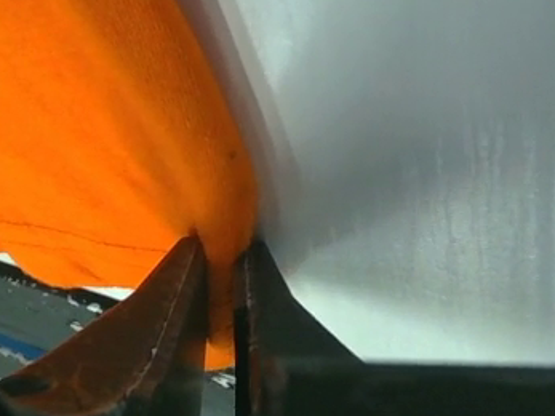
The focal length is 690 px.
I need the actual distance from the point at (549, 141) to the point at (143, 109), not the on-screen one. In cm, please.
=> Roughly 6.4 cm in a straight line.
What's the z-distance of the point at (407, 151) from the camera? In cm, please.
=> Somewhere near 10.7 cm.
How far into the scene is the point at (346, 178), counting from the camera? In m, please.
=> About 0.119 m from the camera.
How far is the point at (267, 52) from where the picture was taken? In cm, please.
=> The point at (267, 52) sits about 10.4 cm away.
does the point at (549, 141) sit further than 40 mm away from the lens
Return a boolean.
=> True
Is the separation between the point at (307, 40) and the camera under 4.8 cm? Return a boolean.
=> False
